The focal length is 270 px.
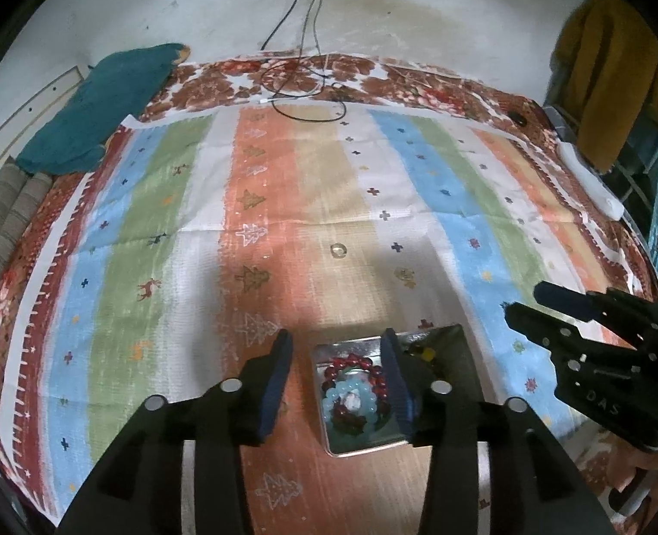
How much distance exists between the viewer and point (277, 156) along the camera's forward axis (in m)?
0.439

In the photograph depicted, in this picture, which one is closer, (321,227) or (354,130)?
(321,227)

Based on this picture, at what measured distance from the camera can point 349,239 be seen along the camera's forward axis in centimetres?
35.4

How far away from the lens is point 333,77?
682mm

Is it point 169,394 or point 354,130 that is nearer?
point 169,394

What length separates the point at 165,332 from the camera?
0.815 feet

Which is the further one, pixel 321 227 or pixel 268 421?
pixel 321 227

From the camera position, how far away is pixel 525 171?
57.7 cm

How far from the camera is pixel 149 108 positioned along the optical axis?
1.758ft

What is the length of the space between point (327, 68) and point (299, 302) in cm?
81.1

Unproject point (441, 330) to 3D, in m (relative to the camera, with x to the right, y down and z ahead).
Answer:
(0.104, 0.058, 0.225)

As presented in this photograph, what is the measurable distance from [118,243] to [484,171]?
2.422ft

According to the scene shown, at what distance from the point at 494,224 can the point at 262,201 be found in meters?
0.399

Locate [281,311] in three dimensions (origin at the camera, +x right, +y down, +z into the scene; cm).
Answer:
(-5.1, 4.8, 28.1)

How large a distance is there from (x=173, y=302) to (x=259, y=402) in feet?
0.836

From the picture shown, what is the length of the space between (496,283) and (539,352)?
0.126 m

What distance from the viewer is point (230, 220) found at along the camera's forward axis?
346mm

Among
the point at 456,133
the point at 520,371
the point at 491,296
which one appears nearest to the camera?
the point at 520,371

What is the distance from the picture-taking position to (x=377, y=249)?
0.349 metres

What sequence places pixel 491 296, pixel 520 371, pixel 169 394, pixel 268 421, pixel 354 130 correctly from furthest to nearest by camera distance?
pixel 354 130
pixel 491 296
pixel 520 371
pixel 169 394
pixel 268 421

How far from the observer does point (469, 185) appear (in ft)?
1.531

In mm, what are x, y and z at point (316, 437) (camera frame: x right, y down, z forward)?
(-13, 158, 211)

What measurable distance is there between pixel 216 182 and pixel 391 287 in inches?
12.26
